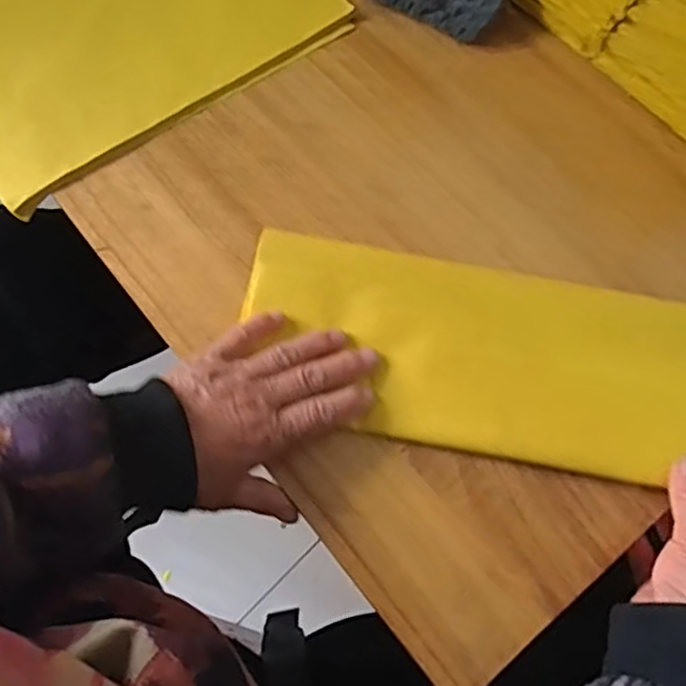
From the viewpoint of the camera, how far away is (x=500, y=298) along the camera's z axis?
44.2 centimetres

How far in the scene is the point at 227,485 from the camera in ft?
1.228

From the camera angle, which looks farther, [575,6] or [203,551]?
[203,551]

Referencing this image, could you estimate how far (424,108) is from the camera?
49.5 cm

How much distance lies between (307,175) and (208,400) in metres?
0.188

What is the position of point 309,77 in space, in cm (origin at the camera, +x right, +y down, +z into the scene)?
(-2.6, -19.8, 49.7)

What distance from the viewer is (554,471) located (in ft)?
1.378

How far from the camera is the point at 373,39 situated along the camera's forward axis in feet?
1.670

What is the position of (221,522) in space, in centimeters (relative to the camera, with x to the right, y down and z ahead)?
(-15.1, 22.0, 82.5)

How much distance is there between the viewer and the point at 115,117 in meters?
0.469

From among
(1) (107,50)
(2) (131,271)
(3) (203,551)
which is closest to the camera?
(2) (131,271)

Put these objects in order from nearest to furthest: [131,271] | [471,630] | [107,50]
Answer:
[471,630] → [131,271] → [107,50]

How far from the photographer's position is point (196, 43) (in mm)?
493

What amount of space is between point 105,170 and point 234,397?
0.204 m

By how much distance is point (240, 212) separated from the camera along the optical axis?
18.18 inches

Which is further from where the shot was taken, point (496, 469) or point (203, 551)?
point (203, 551)

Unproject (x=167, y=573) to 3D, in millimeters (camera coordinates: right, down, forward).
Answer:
(-214, 279, 813)

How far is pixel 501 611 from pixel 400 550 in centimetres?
6.4

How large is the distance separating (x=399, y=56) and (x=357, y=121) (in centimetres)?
6.5

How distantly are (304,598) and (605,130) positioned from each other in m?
0.599

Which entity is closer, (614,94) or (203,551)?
(614,94)

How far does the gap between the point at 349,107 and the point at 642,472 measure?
30.9 cm

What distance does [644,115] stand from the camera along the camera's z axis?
0.506 metres
